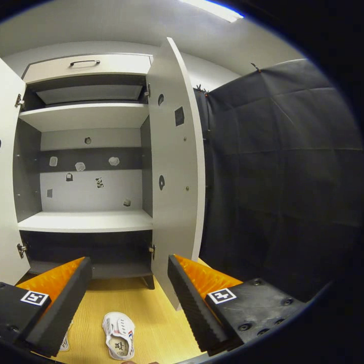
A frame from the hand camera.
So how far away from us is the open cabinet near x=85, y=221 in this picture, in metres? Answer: roughly 0.47 m
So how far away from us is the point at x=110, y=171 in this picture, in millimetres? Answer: roughly 679 mm
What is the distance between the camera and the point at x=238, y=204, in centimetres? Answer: roughly 103 cm
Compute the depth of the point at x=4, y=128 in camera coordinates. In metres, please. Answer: roughly 0.22 m
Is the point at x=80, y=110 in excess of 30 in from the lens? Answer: no
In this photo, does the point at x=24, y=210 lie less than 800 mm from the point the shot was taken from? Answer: yes
